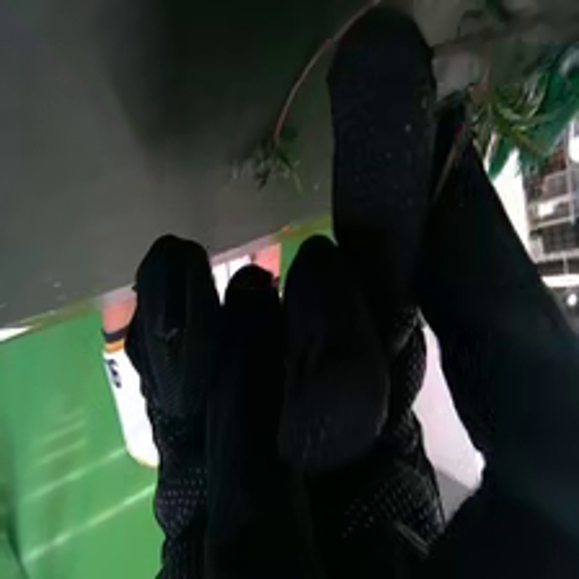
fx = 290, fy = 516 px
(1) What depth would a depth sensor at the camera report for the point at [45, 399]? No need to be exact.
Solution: About 86cm.
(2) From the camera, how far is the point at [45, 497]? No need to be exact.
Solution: The depth is 85cm.
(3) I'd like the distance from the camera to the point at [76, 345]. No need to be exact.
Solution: Depth: 88cm.
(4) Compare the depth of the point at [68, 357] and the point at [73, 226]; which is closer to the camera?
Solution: It's the point at [73, 226].
